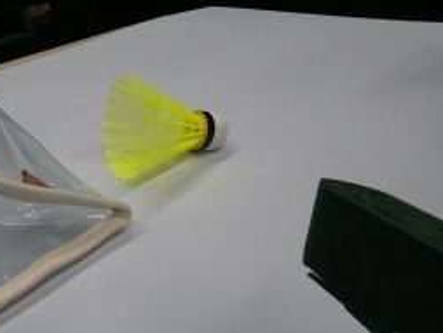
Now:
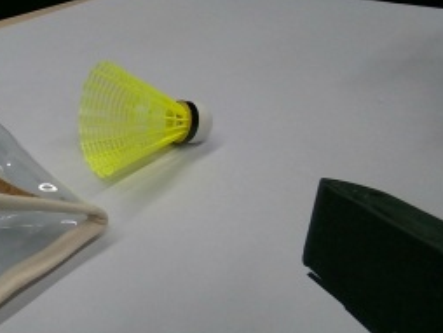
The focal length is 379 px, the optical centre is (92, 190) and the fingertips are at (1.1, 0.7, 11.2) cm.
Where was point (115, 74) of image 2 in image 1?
[136, 87]
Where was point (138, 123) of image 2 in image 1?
[158, 131]
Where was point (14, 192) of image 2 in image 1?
[47, 187]
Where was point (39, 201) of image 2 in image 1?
[69, 194]
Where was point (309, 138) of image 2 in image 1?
[321, 144]
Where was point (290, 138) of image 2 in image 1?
[303, 144]
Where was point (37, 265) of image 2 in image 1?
[67, 253]
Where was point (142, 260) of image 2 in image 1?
[163, 250]
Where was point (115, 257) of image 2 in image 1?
[138, 248]
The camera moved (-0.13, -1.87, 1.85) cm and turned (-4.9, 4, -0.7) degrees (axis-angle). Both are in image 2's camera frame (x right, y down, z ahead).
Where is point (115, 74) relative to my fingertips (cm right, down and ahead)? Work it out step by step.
Match in image 1: (136, 87)
Lens distortion: small
Without the rotation = (136, 87) rotated by (4.9, -4, 0.7) degrees = (112, 52)
Shift in y = 52 - 74 = -22 px
Pixels from centre = 52 - 190 = -138 px
Depth = (focal length × move down - pixels from centre × move ahead) / shift = (379 × (-1.87) - (-138) × 1.85) / (-22) = (-708.73 - (-255.3)) / (-22) = -453.43 / (-22) = 20.6 cm
Right of the camera = (x - centre x) × depth / focal length = (115 - 92) × 20.6 / 379 = 1.3 cm
Down from the camera = (y - centre y) × depth / focal length = (74 - 190) × 20.6 / 379 = -6.3 cm
From the fingertips = (right, down, depth) - fingertips = (1.3, -6.3, 20.6) - (1.1, 0.7, 11.2) = (0.2, -7.0, 9.4) cm
Between the fingers? no
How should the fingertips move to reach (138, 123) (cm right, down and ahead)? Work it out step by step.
Match in image 1: (158, 131)
Lens distortion: small
Without the rotation = (158, 131) rotated by (4.9, -4, 0.7) degrees = (133, 99)
Shift in y = 99 - 123 = -24 px
Pixels from centre = 99 - 190 = -91 px
Depth = (focal length × move down - pixels from centre × move ahead) / shift = (379 × (-1.87) - (-91) × 1.85) / (-24) = (-708.73 - (-168.35)) / (-24) = -540.38 / (-24) = 22.5 cm
Right of the camera = (x - centre x) × depth / focal length = (138 - 92) × 22.5 / 379 = 2.7 cm
Down from the camera = (y - centre y) × depth / focal length = (123 - 190) × 22.5 / 379 = -4.0 cm
From the fingertips = (right, down, depth) - fingertips = (2.7, -4.0, 22.5) - (1.1, 0.7, 11.2) = (1.6, -4.7, 11.3) cm
Between the fingers? no
